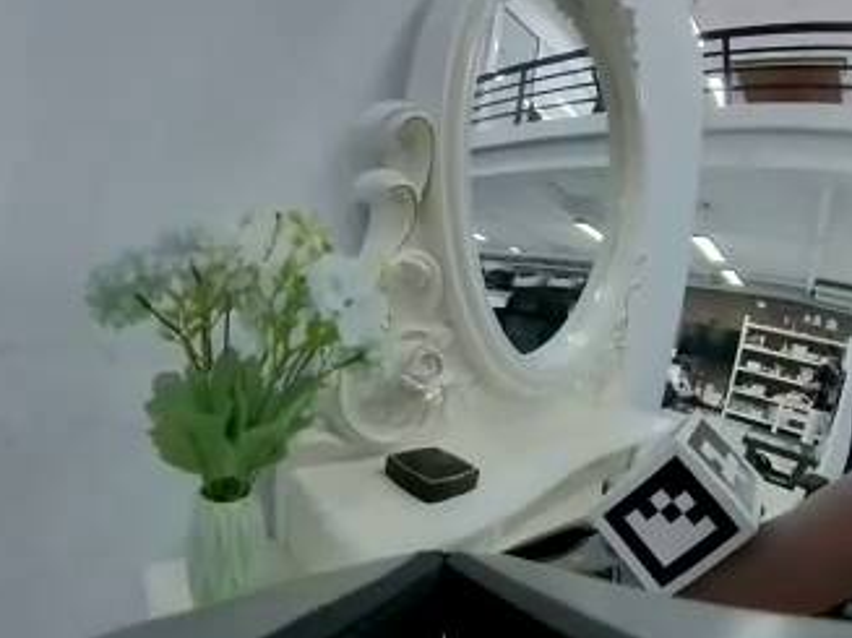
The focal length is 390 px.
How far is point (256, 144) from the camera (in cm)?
29.4
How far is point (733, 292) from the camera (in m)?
4.602
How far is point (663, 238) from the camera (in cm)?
88.7
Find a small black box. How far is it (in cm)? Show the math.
Pixel: (428, 475)
Edges: (386, 475), (478, 475)
Size in pixels = 478 - 386 = 92 px
Actual size ≈ 8.2 cm
Distance = focal length × actual size / size in pixels = 390 × 8.2 / 92 = 34.8 cm
